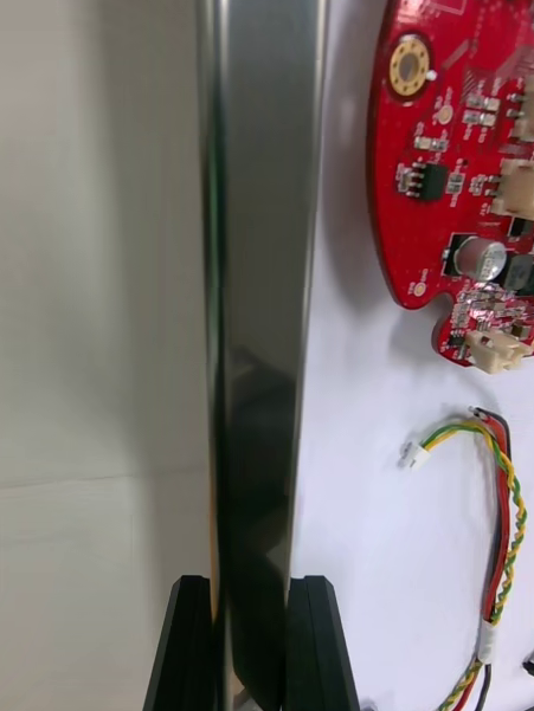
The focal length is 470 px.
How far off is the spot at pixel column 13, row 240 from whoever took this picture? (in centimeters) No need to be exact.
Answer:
Its depth is about 9 cm.
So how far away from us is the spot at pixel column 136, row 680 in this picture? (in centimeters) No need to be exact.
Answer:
About 15 cm.
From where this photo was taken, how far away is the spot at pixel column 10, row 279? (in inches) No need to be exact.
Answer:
It's about 4 in away.
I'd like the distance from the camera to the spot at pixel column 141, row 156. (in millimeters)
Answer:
87 mm from the camera.
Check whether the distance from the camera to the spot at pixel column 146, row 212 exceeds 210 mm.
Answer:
No
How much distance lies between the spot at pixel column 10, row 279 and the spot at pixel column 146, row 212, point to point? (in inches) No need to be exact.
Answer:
About 1 in apart.
